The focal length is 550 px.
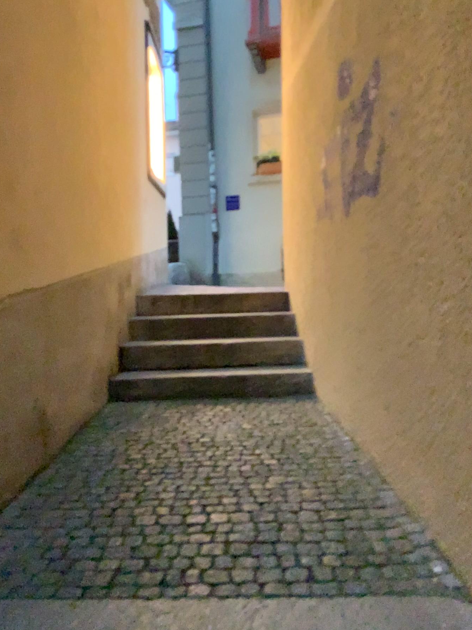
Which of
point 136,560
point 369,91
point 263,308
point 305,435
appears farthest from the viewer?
point 263,308

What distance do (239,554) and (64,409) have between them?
144 cm

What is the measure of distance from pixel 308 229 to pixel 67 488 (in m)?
1.90

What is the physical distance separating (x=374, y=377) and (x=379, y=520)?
1.63 feet

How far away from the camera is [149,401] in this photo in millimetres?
3482

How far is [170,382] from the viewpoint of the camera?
358 centimetres

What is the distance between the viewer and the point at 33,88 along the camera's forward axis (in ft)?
7.67

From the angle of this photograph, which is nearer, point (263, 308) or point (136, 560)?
point (136, 560)

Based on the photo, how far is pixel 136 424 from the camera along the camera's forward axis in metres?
3.01

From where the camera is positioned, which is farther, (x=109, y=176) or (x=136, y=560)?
(x=109, y=176)

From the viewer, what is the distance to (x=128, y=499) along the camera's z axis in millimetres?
2030

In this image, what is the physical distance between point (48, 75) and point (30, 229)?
78 cm

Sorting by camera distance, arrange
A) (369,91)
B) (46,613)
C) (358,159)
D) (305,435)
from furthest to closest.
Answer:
(305,435) → (358,159) → (369,91) → (46,613)

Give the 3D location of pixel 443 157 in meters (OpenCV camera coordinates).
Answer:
(0.52, -0.39, 1.38)

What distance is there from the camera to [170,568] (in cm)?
156

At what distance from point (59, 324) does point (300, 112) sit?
74.3 inches

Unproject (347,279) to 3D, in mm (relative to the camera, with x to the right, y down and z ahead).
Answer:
(480, -153, 2379)

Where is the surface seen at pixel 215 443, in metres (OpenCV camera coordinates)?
(-0.10, 0.62, 2.67)

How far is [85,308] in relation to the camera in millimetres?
3272

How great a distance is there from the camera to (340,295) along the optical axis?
2523 mm

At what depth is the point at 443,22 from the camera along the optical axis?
4.40 feet

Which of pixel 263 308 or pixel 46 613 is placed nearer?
pixel 46 613

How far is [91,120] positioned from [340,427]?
232 centimetres
